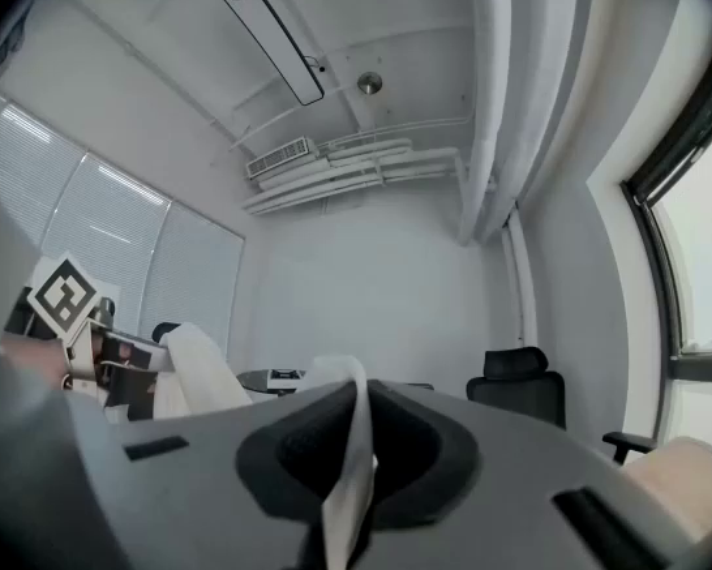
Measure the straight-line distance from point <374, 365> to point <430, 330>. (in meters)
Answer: 0.651 m
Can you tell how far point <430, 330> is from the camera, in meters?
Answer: 1.771 m
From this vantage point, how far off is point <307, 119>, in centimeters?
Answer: 202.7 cm
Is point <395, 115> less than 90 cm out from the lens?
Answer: no
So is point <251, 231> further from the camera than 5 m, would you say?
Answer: no
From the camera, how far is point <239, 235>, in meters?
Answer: 2.589 m
